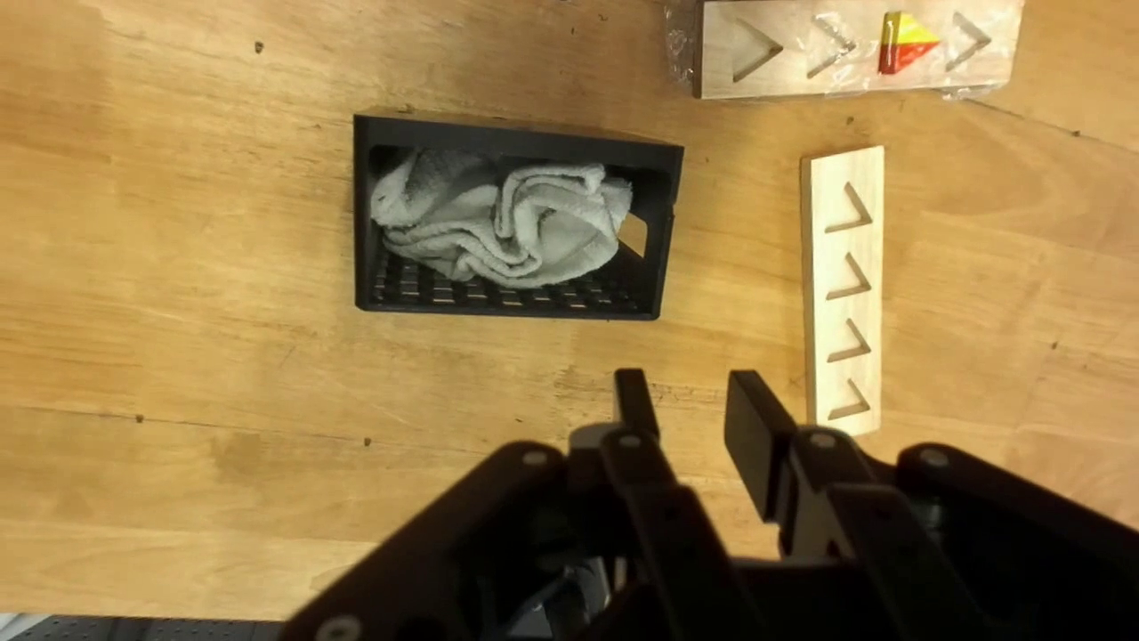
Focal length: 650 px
> how long the black holder seen at <618, 292> in real life
(in inches)
5.2 in
> Distance from the black holder seen at <618, 292> to the towel seen at <523, 234> (inches)?
2.2 in
> How far from the camera would you say the black holder seen at <618, 292> is (inches)?
12.7 in
